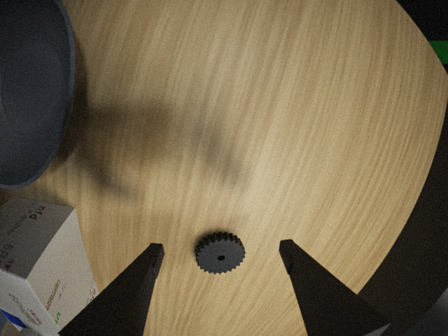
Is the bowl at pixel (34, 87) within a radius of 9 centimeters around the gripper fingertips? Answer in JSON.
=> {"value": false}
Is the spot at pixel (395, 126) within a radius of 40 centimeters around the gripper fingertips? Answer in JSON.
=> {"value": true}
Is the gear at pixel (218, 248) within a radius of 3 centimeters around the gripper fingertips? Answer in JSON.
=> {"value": false}
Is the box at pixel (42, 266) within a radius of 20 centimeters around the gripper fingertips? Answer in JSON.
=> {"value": true}
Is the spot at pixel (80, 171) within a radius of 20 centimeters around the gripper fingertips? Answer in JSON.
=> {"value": true}
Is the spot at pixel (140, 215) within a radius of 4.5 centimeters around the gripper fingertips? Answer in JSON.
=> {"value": false}
